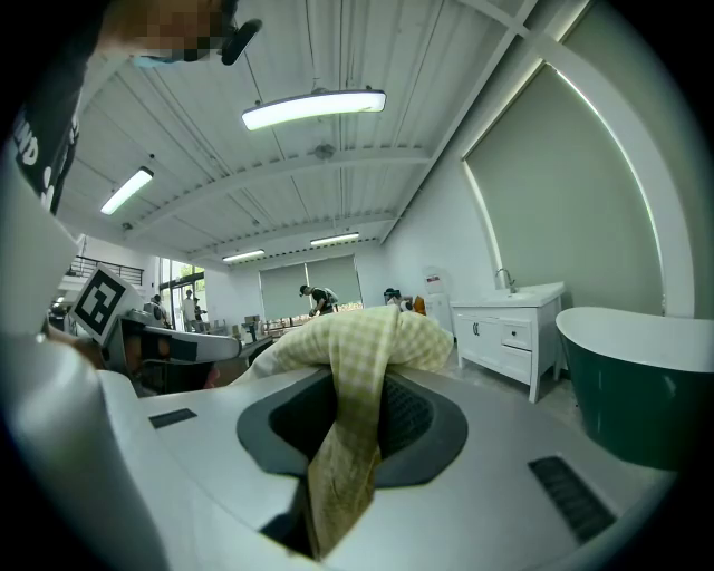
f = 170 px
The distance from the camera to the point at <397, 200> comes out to 3.26 m.
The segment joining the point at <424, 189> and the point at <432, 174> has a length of 0.33 m.
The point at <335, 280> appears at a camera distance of 4.84 m.
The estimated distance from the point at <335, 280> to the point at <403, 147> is 3.67 m.
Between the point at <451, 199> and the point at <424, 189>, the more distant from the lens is the point at <424, 189>.
